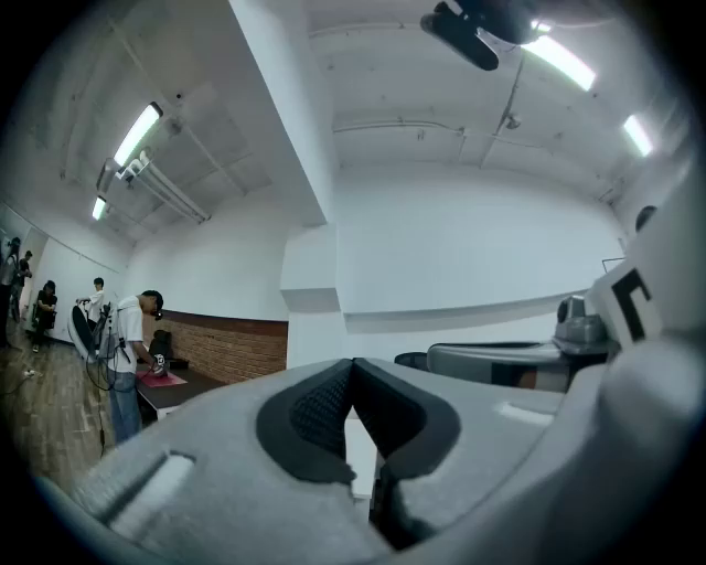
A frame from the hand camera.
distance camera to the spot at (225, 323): 5 ft
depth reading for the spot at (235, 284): 5 ft
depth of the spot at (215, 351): 5 ft
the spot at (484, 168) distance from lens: 5 ft
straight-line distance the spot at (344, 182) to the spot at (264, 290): 4 ft
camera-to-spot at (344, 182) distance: 5 ft
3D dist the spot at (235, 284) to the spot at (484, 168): 10 ft
